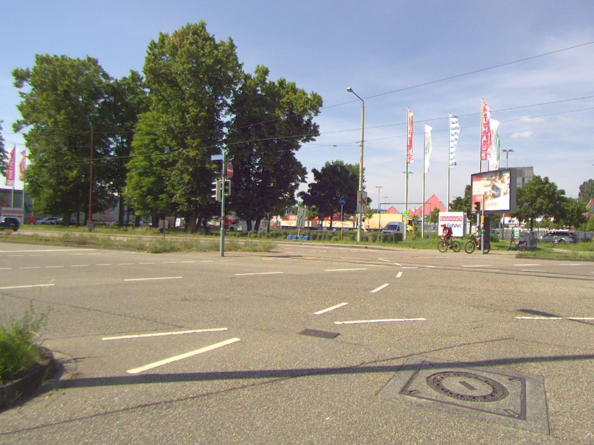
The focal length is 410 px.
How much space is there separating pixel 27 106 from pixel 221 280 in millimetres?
55537

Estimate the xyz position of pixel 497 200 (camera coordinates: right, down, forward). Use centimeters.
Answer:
(1362, -144, 2716)

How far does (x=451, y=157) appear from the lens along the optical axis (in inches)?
1474

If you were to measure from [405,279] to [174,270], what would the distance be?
6466mm

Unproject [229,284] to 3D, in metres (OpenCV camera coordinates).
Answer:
(-1.52, 1.36, 9.50)

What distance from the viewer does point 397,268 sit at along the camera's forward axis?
1287cm

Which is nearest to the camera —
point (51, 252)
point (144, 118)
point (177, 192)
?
point (51, 252)

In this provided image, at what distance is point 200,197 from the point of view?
43.2m

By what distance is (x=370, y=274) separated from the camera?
11447 mm

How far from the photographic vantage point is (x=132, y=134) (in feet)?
159

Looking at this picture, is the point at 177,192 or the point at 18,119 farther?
the point at 18,119

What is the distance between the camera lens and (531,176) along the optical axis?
44357 mm

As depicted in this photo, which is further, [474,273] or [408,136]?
[408,136]

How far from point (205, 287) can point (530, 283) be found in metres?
7.96

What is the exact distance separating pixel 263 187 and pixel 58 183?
27.5 m

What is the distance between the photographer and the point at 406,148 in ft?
121

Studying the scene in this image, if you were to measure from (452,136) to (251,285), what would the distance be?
3352 centimetres

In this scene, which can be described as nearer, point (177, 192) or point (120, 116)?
point (177, 192)

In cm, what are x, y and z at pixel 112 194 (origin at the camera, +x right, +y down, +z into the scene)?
(-2612, -388, 5970)

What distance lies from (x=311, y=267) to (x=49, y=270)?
7.53 meters

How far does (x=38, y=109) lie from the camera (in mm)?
51500

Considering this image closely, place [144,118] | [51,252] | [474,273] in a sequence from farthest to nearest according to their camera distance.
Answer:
[144,118] > [51,252] > [474,273]

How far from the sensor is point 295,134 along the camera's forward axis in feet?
154
